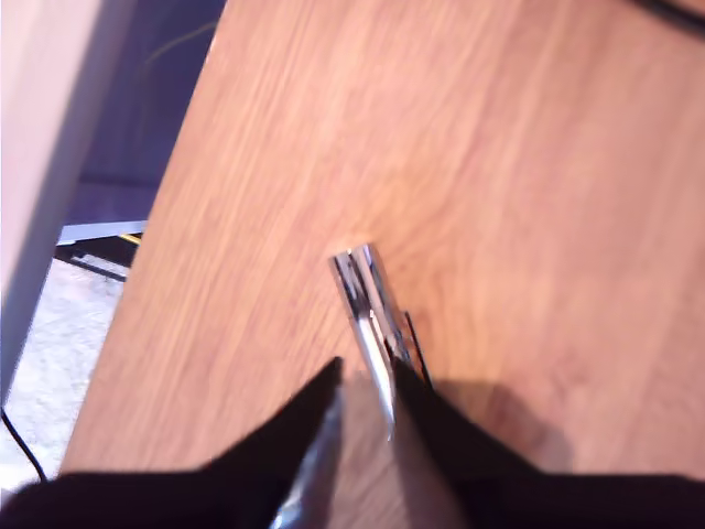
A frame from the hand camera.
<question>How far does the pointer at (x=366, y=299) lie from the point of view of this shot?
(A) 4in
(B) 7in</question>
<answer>B</answer>
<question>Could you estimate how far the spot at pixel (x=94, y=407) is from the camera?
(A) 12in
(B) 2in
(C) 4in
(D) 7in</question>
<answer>D</answer>
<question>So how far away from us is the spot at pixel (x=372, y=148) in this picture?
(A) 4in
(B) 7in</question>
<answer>B</answer>
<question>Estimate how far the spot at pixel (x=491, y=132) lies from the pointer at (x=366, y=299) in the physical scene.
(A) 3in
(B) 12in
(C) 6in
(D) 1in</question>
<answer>A</answer>
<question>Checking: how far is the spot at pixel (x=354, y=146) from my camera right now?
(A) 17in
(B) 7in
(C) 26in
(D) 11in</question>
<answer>B</answer>
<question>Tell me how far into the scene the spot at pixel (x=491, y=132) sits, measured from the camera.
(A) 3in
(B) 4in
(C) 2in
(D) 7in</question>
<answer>D</answer>
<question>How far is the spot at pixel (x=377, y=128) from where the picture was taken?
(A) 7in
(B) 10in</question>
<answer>A</answer>
